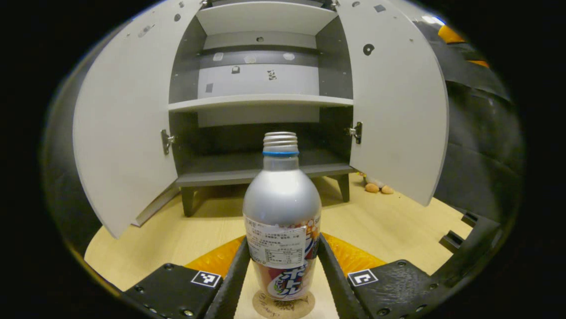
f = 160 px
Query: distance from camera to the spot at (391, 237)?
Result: 25.2 centimeters
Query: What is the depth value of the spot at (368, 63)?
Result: 26.0 centimeters
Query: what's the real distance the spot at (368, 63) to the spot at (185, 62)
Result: 49.9 centimeters
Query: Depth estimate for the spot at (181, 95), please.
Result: 35.7 centimeters
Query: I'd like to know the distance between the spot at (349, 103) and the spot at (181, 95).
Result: 45.8 centimeters
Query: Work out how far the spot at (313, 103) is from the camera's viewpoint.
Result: 37.5 centimeters
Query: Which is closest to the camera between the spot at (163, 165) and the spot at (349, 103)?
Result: The spot at (163, 165)
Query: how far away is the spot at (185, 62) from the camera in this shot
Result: 32.7 centimeters
